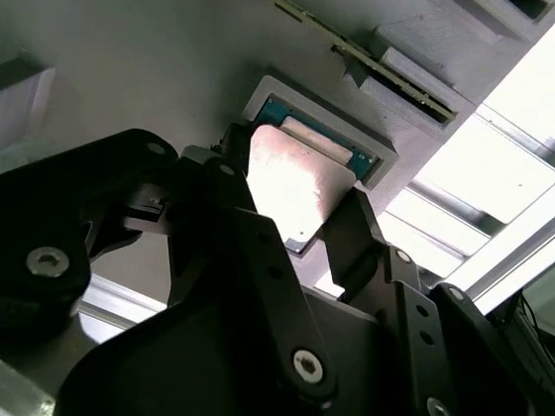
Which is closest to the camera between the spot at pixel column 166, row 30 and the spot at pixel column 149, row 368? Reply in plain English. Between the spot at pixel column 166, row 30 and the spot at pixel column 149, row 368, the one more in the foreground is the spot at pixel column 149, row 368.
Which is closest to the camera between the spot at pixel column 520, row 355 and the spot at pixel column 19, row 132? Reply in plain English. Between the spot at pixel column 520, row 355 and the spot at pixel column 19, row 132, the one more in the foreground is the spot at pixel column 19, row 132.
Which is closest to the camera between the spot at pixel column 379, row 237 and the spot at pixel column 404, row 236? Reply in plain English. Between the spot at pixel column 379, row 237 and the spot at pixel column 404, row 236, the one more in the foreground is the spot at pixel column 379, row 237.
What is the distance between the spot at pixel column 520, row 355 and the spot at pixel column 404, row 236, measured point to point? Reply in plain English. The spot at pixel column 404, row 236 lies at a distance from the spot at pixel column 520, row 355 of about 93.4 centimetres.
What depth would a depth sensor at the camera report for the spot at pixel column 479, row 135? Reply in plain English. The distance between the lens and the spot at pixel column 479, row 135 is 15.9 centimetres.
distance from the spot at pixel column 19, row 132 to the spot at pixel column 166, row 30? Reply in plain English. distance from the spot at pixel column 19, row 132 to the spot at pixel column 166, row 30 is roughly 6.9 centimetres
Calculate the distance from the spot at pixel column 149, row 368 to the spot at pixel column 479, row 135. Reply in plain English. The direct distance between the spot at pixel column 149, row 368 and the spot at pixel column 479, row 135 works out to 15.1 centimetres.
